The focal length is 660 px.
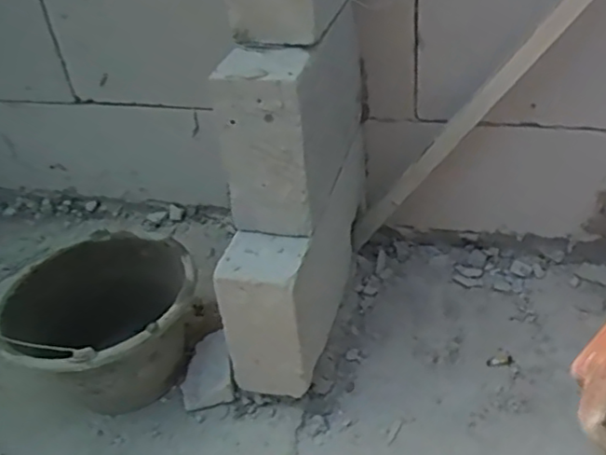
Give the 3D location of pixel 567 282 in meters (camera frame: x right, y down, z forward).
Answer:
(0.408, 0.086, 0.999)

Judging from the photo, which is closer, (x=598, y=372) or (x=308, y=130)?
(x=598, y=372)

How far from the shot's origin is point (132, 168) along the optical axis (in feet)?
3.807

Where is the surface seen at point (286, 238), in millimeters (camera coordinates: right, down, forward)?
(-20, 13, 773)

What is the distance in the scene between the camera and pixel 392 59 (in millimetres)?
950

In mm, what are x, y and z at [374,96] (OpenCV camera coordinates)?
(106, -194, 969)

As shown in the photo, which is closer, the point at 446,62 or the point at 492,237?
the point at 446,62

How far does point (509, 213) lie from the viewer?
1.031m

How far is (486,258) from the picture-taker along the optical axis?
105.3 cm

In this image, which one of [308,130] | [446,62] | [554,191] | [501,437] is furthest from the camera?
[554,191]

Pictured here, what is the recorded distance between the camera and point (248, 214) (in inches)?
30.63

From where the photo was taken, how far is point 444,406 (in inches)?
33.57

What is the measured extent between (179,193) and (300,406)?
0.497 metres

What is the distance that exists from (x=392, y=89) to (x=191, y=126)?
341mm

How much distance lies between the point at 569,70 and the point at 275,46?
15.73 inches

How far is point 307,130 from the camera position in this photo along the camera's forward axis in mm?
697

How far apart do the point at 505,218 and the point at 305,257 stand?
42.8 centimetres

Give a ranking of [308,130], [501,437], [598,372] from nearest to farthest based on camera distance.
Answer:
[598,372]
[308,130]
[501,437]

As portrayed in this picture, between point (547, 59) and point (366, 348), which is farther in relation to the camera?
point (366, 348)

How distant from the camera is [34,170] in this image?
1.268m

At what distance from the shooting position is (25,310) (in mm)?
875

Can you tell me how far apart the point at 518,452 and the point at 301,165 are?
17.22 inches

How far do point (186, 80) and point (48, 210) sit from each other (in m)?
0.361
